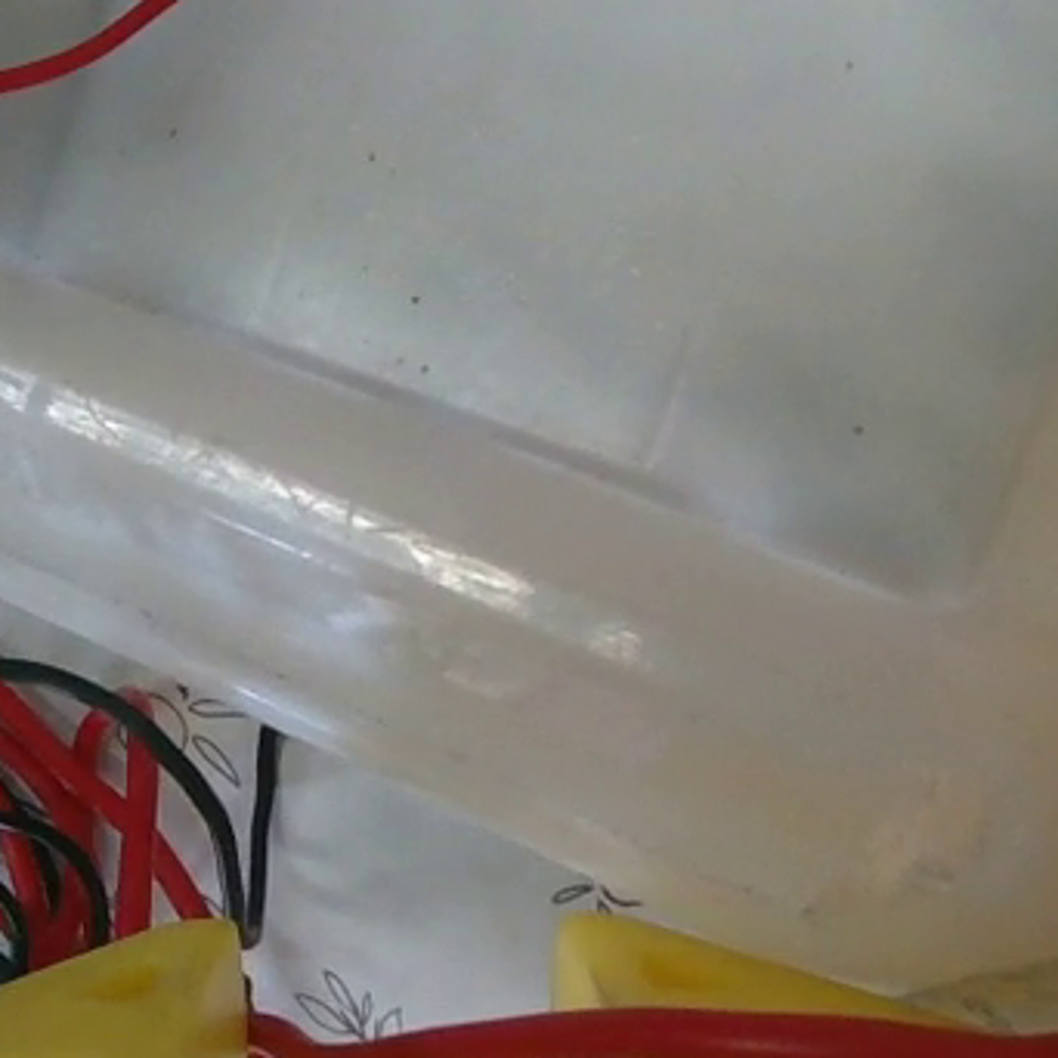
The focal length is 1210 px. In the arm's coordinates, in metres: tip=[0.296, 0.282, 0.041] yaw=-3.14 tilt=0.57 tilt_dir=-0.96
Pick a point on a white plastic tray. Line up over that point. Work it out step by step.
White plastic tray: pixel (623, 236)
Spot straight below the gripper: (490, 877)
Gap right in the picture ≈ 0.015 m
Gap up in the picture ≈ 0.061 m
Picture right, in the arm's axes = (cos(yaw), sin(yaw)) = (cos(-3.14), sin(-3.14)) = (-1.000, -0.002)
Picture up, in the arm's axes = (-sin(yaw), cos(yaw)) = (0.002, -1.000)
Move = gap right * picture right + gap up * picture up = 0.015 * (-1.000, -0.002) + 0.061 * (0.002, -1.000) = (-0.015, -0.061) m
Target = tip + move = (0.296, 0.282) + (-0.015, -0.061) = (0.281, 0.221) m
Length of the move = sqrt((-0.015)^2 + (-0.061)^2) = 0.063 m
Lined up to begin with (within 0.02 m)? 0.063 >= 0.02, so no
